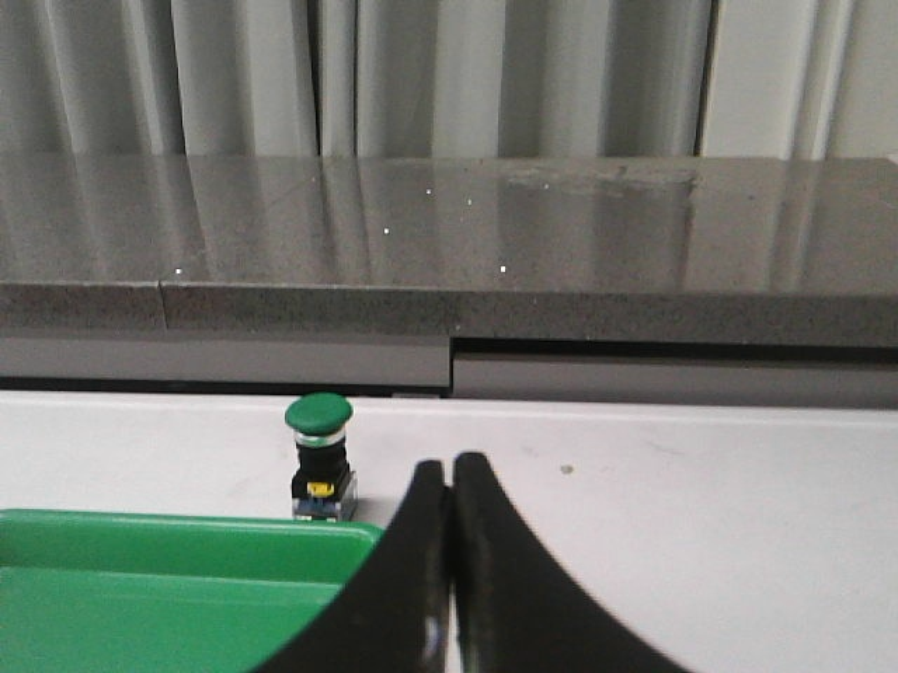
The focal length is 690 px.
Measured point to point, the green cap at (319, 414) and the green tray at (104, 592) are 0.144 metres apart.
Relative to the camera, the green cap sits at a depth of 0.392 metres.
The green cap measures 0.037 metres across.
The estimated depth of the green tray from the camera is 0.371 metres.
